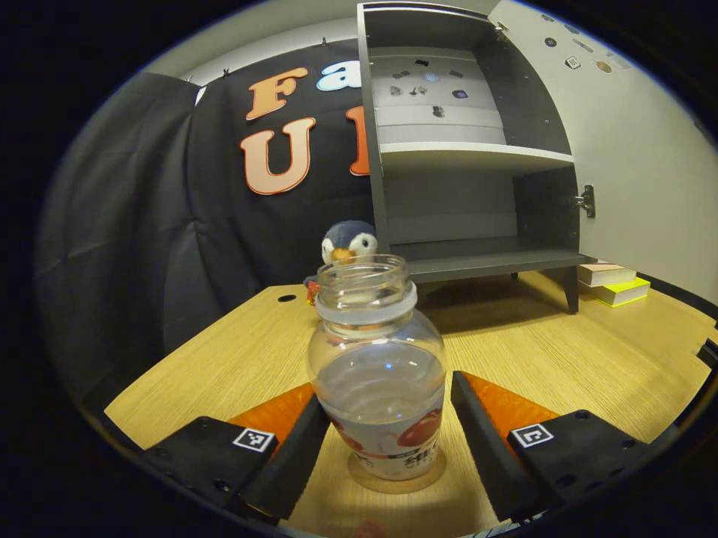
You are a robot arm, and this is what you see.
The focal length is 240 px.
Input: Of the red-and-white label at pixel (399, 438) and the small blue-and-white plush penguin at pixel (349, 243), which has the smaller depth?
Output: red-and-white label
Input: which of the spot at pixel (566, 187) and the light wooden table at pixel (585, 351) does the camera see from farther away
Output: spot at pixel (566, 187)
Input: So how far away from us is the spot at pixel (304, 324) in this picture (mm)? Number only.
Output: 499
Input: what depth is the spot at pixel (360, 175) at
(Unit: mm) Number only.
Output: 717
Input: distance camera the spot at pixel (221, 280)
(Unit: mm) Number only.
Output: 875
Input: Is it the case that the spot at pixel (447, 205) lies farther from the camera than the spot at pixel (381, 351)? Yes or no?
Output: yes
